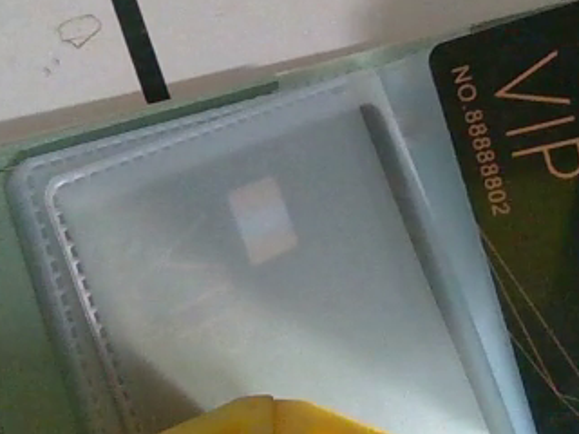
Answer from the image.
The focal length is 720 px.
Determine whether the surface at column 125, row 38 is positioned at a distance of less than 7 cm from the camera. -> No
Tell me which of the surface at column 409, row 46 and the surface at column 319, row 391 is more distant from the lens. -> The surface at column 409, row 46
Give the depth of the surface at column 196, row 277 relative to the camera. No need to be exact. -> Around 9 cm
